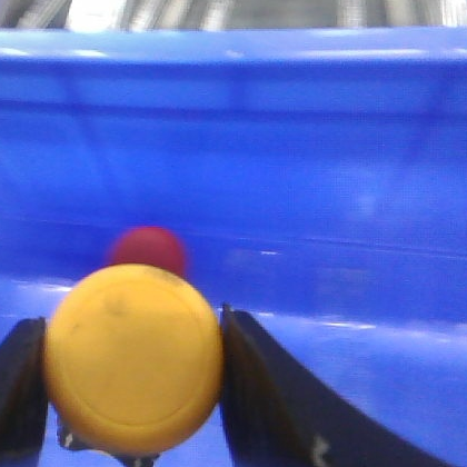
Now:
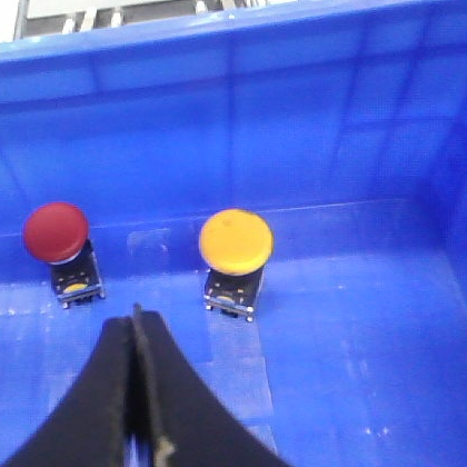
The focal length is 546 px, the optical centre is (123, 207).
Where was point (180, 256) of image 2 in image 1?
[292, 290]
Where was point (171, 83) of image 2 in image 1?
[341, 113]
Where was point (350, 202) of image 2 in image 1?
out of view
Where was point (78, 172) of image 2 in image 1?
[187, 183]
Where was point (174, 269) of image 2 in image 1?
[279, 307]
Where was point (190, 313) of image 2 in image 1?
hidden
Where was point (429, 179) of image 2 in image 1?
out of view
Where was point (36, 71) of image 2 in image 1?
[159, 77]
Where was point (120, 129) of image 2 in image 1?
[253, 150]
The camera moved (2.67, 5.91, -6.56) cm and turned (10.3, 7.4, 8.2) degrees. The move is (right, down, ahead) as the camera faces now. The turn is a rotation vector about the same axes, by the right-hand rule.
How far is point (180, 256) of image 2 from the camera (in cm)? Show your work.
In image 1: (292, 290)
Lens distortion: small
Without the rotation = (292, 290) rotated by (-10.3, -7.4, -8.2) degrees = (240, 369)
Shift in y = 369 - 256 = 113 px
Pixels from centre = 369 - 207 = 162 px
Depth = (focal length * move down - pixels from centre * move ahead) / shift = (546 * 5.91 - 162 * (-6.56)) / 113 = (3226.86 - (-1062.72)) / 113 = 4289.58 / 113 = 38.0 cm
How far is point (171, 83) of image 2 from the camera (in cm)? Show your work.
In image 1: (341, 113)
Lens distortion: small
Without the rotation = (341, 113) rotated by (-10.3, -7.4, -8.2) degrees = (252, 190)
Shift in y = 190 - 83 = 107 px
Pixels from centre = 190 - 207 = -17 px
Depth = (focal length * move down - pixels from centre * move ahead) / shift = (546 * 5.91 - (-17) * (-6.56)) / 107 = (3226.86 - 111.52) / 107 = 3115.34 / 107 = 29.1 cm
